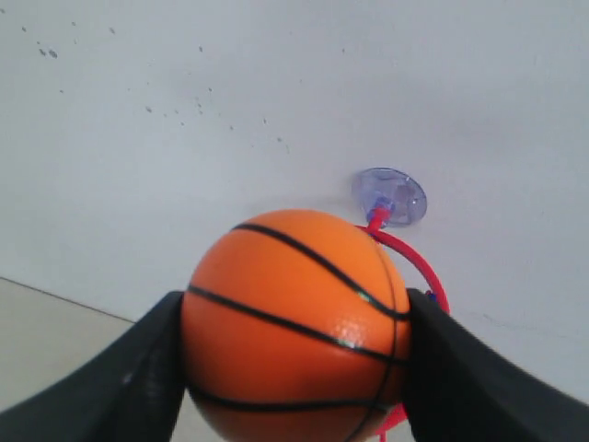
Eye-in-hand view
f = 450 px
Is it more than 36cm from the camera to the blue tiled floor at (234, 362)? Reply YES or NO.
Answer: no blue tiled floor visible
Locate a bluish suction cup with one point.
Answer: (389, 195)
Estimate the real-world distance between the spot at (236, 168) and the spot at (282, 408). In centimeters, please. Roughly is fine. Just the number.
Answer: 19
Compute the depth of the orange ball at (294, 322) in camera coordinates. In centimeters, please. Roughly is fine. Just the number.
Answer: 9
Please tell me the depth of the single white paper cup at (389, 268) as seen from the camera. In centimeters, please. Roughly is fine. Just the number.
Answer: not in this picture
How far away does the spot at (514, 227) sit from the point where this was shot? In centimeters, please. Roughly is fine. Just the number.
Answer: 21
